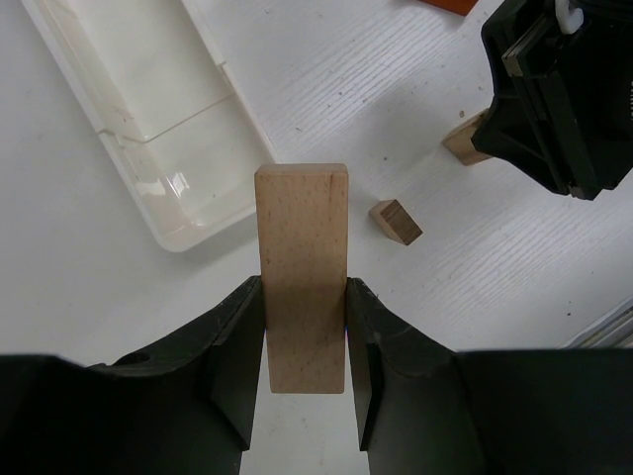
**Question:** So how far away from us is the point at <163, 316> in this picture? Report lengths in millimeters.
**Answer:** 322 mm.

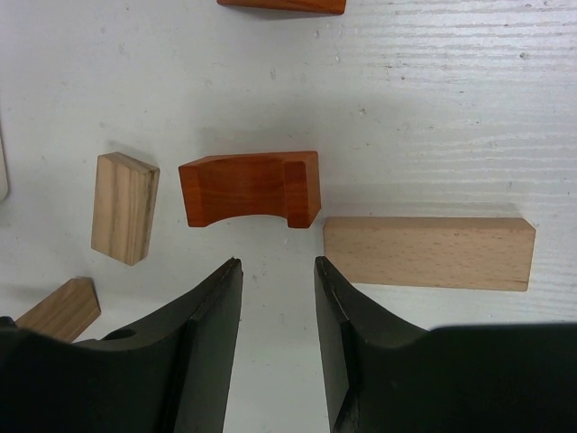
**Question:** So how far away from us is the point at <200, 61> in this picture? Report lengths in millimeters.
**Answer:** 172 mm.

